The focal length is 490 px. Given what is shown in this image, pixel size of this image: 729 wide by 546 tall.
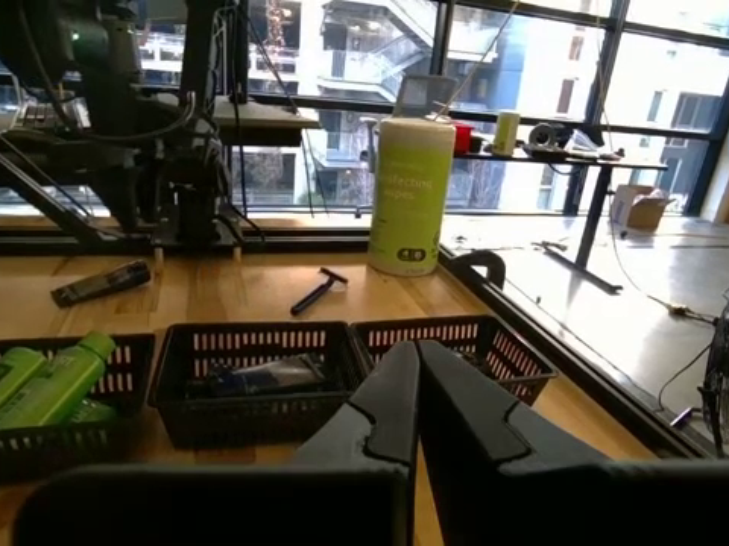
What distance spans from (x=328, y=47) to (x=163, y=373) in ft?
11.12

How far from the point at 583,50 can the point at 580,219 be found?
1349mm

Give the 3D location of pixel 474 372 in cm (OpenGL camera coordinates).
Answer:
(1.9, -1.7, -8.5)

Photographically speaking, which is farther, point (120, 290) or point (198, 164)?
point (198, 164)

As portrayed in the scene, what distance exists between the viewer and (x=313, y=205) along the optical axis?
354.7 cm

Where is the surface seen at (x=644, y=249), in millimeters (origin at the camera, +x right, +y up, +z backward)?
(2204, 184, -3814)

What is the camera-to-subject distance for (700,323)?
2638 millimetres

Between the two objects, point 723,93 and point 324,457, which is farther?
point 723,93

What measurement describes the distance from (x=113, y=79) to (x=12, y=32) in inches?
3.42

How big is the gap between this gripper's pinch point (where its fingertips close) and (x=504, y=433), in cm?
4.5

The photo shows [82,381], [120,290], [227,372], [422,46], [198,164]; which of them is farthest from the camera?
[422,46]

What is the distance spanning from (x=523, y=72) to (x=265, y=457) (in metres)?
3.96

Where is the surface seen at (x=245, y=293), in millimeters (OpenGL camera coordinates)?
(-146, -25, -612)

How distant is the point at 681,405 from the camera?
190.5 cm

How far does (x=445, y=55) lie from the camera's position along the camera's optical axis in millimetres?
3539

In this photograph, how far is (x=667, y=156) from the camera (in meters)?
4.42

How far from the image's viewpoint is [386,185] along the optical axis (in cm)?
67.4

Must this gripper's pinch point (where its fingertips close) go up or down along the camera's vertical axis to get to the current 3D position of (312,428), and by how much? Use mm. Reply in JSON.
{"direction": "down", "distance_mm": 99}

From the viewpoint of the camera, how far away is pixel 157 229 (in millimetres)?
713

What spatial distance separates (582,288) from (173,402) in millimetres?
3022

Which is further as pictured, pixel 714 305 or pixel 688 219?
pixel 688 219

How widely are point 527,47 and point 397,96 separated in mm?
1181

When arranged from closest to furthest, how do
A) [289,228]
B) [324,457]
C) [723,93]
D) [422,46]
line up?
[324,457] < [289,228] < [422,46] < [723,93]

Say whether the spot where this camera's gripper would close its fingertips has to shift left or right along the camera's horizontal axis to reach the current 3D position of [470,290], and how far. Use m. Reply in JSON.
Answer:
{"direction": "right", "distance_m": 0.135}

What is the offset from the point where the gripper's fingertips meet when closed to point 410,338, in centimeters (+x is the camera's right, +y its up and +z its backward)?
(3.1, -4.4, -35.9)

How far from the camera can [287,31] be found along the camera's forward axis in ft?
10.68

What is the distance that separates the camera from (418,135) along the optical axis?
634mm
